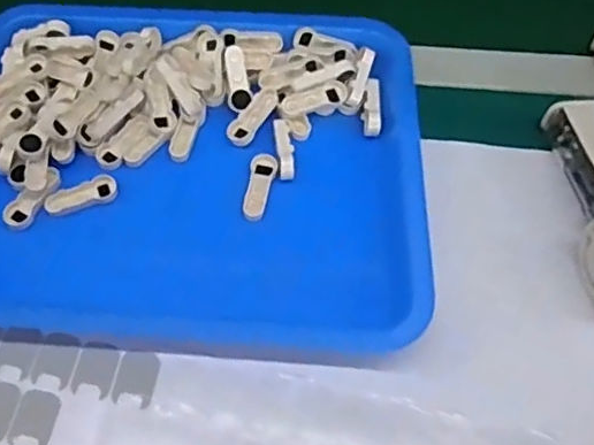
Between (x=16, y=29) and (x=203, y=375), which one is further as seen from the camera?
(x=16, y=29)

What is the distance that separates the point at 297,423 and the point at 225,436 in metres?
0.04

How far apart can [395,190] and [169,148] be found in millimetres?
164

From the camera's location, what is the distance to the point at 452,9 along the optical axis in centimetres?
74.0

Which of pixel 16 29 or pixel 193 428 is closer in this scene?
pixel 193 428

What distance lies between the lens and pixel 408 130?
0.48 meters

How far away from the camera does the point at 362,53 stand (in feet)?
1.68

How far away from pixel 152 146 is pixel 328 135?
0.435ft

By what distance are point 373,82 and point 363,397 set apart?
231 millimetres

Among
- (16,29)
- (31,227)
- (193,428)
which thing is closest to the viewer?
(193,428)

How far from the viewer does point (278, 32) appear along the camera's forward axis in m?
0.51

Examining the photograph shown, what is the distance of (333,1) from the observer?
28.62 inches

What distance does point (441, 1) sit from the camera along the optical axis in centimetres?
74.0

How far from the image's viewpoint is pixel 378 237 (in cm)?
45.0

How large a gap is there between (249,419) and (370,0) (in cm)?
50.6

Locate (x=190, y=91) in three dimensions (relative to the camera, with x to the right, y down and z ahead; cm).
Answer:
(-7.8, -9.6, 47.1)

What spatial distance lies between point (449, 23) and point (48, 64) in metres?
0.45

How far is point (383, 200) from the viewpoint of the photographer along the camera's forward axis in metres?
0.46

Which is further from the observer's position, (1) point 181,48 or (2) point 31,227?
(1) point 181,48

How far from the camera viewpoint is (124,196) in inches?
18.51

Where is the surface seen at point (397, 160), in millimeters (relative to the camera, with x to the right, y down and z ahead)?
(69, -44, 469)

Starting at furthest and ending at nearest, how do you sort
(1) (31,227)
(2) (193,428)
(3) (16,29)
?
(3) (16,29) > (1) (31,227) > (2) (193,428)

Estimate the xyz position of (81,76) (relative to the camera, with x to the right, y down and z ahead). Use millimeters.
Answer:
(-162, -110, 478)
